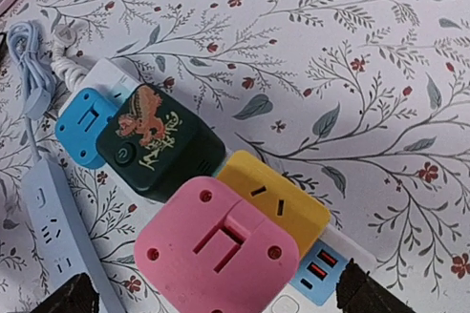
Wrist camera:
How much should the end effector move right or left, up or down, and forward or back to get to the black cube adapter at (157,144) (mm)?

left 32, up 0 and forward 98

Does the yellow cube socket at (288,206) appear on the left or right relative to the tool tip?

right

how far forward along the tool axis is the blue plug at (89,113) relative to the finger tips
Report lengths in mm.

182

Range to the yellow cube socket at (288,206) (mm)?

153

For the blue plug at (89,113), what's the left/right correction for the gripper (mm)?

left 105

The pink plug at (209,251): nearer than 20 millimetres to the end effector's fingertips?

Nope

